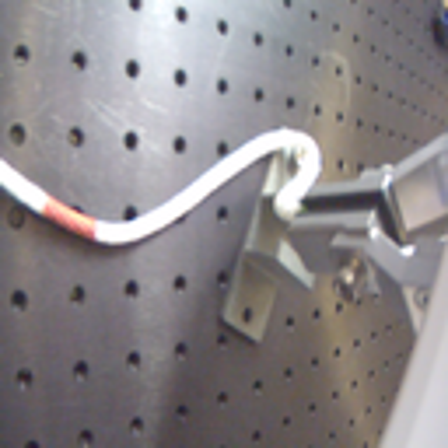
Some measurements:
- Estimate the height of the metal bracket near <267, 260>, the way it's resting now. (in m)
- About 0.029 m
